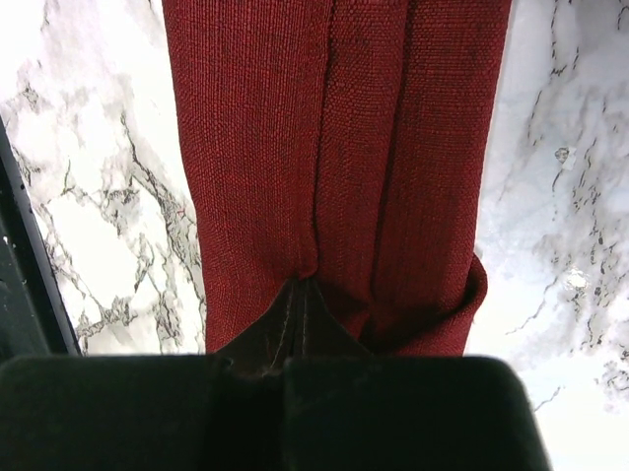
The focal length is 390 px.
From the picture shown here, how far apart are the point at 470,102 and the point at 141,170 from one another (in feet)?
0.41

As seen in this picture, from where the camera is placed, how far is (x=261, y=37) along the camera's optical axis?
105 mm

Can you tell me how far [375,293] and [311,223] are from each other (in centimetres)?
3.5

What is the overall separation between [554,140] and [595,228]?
33 millimetres

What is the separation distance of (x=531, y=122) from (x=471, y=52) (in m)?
0.03

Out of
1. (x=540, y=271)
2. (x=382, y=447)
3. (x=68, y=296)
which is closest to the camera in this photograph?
(x=382, y=447)

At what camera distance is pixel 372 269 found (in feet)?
0.44

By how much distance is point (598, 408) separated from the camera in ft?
0.49

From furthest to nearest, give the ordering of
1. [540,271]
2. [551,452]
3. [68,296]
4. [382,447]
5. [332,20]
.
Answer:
[68,296] → [551,452] → [540,271] → [332,20] → [382,447]

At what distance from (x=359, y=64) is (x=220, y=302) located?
0.10 metres

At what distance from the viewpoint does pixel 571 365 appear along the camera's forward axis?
5.74 inches

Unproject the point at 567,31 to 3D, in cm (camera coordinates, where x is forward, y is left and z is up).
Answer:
(10.3, -6.8, 5.5)

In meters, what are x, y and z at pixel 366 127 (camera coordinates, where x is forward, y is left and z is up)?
(0.112, -0.015, 0.031)

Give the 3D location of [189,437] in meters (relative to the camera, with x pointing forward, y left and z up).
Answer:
(0.033, 0.011, -0.017)

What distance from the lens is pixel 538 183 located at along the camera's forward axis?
12.1 cm

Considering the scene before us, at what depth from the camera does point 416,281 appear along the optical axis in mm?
130

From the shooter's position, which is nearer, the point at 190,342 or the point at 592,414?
the point at 592,414

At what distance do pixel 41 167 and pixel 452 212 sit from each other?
0.17 metres

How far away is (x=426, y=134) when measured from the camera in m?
0.11

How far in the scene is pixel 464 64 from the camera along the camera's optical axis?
101 mm

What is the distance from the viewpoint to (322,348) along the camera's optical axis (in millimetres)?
83

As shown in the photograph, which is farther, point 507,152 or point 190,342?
point 190,342

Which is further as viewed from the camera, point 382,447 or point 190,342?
point 190,342
